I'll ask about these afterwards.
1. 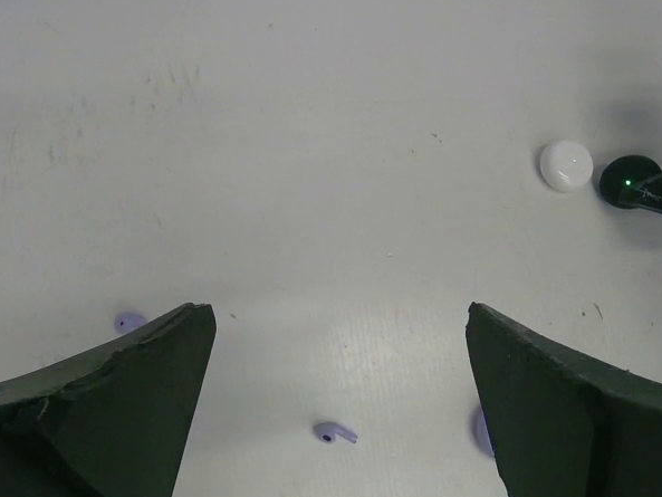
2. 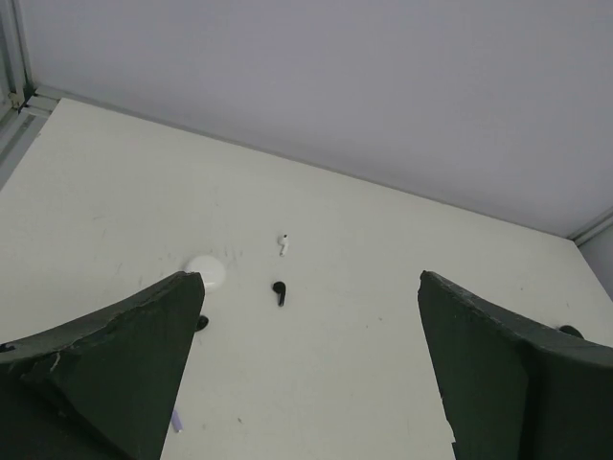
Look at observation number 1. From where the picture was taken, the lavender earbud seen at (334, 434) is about 12.5 inches away.
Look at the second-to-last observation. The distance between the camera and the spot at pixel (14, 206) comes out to 12.6 inches.
